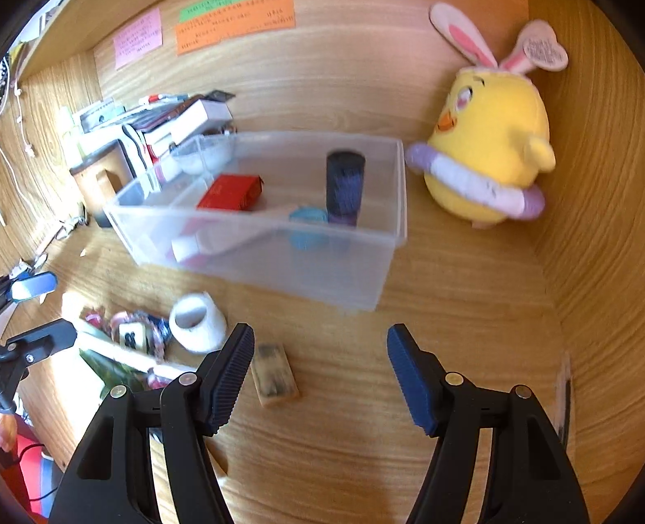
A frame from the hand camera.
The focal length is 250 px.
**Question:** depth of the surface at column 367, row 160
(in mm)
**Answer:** about 253 mm

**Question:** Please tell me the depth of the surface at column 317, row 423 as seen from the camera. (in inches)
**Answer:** about 5.0 in

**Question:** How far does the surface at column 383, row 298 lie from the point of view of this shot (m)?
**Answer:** about 0.190 m

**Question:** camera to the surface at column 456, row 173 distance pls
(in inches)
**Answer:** about 7.1 in

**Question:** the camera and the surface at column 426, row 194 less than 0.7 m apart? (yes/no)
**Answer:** yes

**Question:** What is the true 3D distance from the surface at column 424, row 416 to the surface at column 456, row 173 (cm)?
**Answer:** about 18.5 cm

